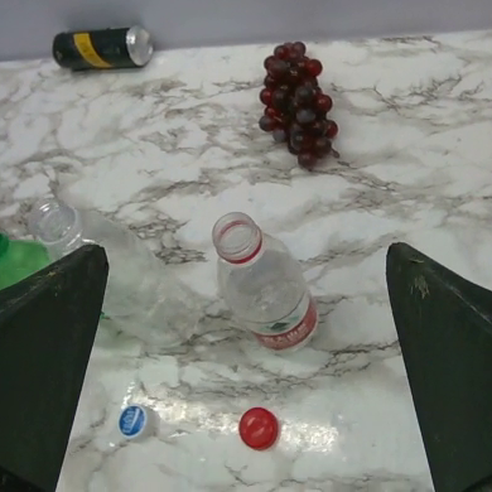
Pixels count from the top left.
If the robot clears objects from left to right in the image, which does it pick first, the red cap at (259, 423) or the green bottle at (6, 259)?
the green bottle
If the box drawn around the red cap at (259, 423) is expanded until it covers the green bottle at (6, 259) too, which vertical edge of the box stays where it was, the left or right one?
right
